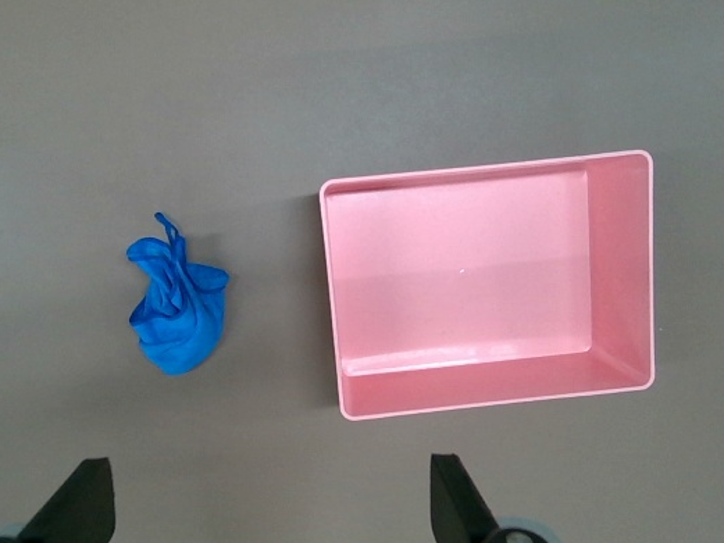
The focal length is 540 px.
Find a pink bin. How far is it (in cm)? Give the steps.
Position in the image: (491, 285)
Edge pixels: (331, 300), (651, 270)
Apparent span = √((651 - 331)² + (300 - 270)²) = 321 px
Actual span ≈ 33.6 cm
Depth = focal length · actual span / apparent span = 540 · 33.6 / 321 = 56.5 cm
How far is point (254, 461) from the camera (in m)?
0.654
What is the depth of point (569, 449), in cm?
65.7
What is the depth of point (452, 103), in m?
0.593
